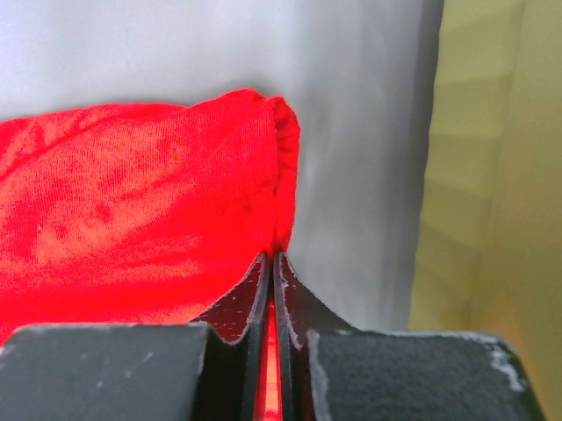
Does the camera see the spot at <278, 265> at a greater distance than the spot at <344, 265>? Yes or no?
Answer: No.
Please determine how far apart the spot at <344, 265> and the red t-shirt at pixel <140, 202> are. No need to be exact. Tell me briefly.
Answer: Around 0.09m, point to point.
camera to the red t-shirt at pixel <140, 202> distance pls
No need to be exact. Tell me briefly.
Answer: I'd say 0.13m.
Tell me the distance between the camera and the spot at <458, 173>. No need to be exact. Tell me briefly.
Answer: It's about 0.11m away.
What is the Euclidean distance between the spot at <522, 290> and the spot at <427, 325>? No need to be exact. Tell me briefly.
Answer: Close to 0.05m.
